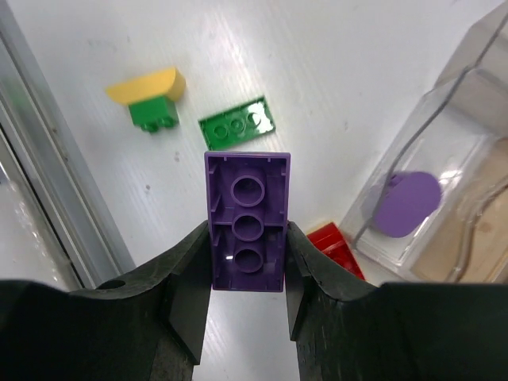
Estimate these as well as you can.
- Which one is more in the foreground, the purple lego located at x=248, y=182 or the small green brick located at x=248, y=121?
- That's the purple lego.
